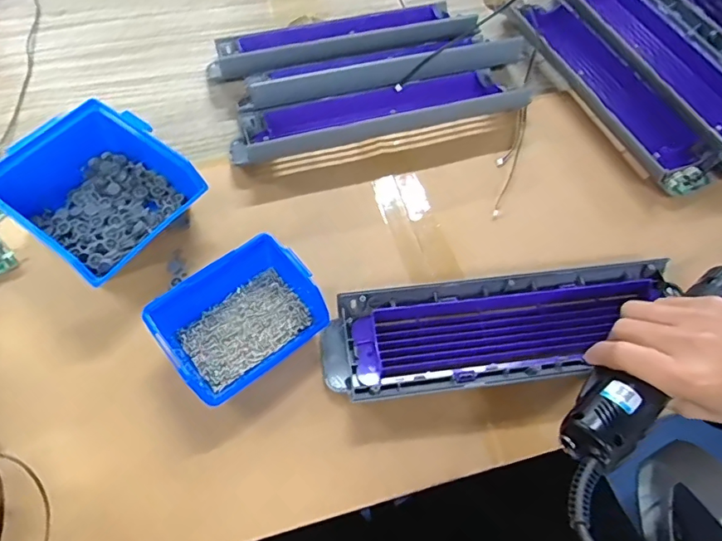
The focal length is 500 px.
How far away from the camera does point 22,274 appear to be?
0.408 m

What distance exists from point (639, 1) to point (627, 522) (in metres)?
0.577

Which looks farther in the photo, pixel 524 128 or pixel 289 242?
pixel 524 128

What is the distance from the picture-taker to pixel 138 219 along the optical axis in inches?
16.45

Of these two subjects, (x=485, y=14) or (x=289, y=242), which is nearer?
(x=289, y=242)

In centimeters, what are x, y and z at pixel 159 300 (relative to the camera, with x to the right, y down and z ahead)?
(-14.2, 2.1, 34.9)

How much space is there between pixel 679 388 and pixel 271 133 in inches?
15.53

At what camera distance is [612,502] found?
1.819 ft

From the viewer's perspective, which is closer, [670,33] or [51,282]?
[51,282]

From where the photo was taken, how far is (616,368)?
1.010 feet

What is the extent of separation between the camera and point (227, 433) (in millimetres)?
351

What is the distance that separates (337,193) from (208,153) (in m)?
0.137

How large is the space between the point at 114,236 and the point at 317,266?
0.552 feet

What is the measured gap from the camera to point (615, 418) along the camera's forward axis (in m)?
0.287

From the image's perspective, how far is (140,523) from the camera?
315mm

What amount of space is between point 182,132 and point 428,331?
1.059ft

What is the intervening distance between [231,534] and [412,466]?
12.8cm

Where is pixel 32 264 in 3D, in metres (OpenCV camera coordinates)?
(-0.273, -0.005, 0.412)

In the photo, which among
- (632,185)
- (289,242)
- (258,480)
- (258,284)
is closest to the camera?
(258,480)

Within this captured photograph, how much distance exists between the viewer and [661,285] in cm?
40.6

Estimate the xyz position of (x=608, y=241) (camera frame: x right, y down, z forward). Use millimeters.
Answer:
(239, -28, 478)

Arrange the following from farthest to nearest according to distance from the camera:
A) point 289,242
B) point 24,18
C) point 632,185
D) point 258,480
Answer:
point 24,18 → point 632,185 → point 289,242 → point 258,480

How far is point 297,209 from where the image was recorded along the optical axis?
0.439m
